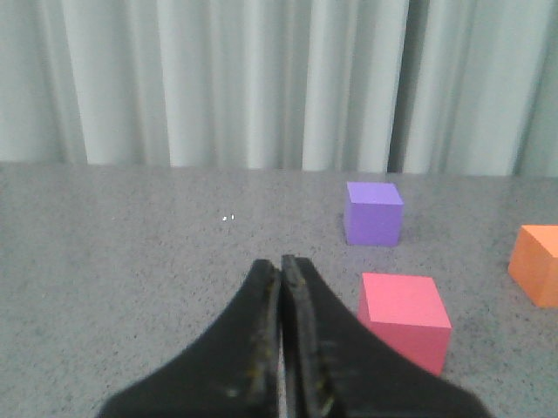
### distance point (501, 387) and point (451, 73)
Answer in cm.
49.4

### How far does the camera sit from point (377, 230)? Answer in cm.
52.0

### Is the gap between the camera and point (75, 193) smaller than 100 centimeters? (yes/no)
Yes

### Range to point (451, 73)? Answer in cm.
68.8

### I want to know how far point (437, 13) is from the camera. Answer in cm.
63.4

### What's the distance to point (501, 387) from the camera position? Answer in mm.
347

